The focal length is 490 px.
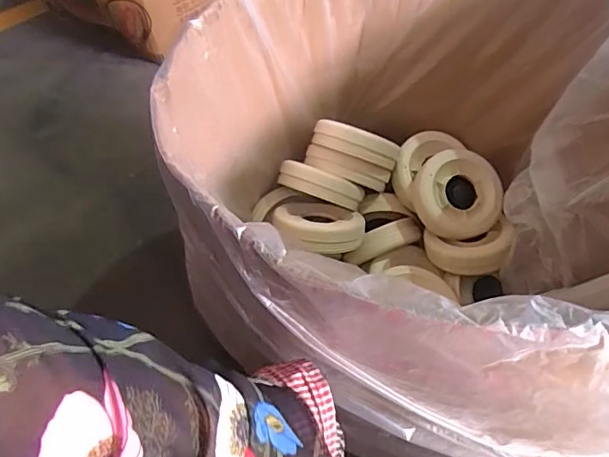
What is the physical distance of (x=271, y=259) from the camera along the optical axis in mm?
349

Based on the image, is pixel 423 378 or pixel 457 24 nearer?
pixel 423 378

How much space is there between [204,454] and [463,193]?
27.26 inches

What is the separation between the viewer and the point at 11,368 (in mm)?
217

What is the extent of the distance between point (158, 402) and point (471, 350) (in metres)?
0.199

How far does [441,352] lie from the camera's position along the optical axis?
13.09 inches

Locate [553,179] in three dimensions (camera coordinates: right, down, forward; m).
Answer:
(0.333, -0.066, 0.644)

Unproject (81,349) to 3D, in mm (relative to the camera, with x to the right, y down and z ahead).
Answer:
(-114, 62, 251)

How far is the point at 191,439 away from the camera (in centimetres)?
28.3

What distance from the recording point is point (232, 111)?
0.691 metres

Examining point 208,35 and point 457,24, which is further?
point 457,24

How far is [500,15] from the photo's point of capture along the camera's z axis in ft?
2.454

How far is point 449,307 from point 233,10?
17.95 inches

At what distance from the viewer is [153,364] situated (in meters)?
0.282

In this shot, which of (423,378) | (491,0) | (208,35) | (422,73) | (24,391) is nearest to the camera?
(24,391)

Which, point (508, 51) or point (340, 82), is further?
point (340, 82)

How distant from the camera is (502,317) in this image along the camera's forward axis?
30.7cm

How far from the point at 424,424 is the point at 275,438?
197 millimetres

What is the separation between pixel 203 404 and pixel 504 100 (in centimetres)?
73.8

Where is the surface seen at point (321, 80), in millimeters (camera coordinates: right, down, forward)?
(31, -261, 855)

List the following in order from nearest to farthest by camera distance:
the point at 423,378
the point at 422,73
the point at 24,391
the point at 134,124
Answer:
the point at 24,391 < the point at 423,378 < the point at 422,73 < the point at 134,124

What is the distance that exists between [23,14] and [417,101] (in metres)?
1.412

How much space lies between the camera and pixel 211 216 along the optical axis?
37.4 cm
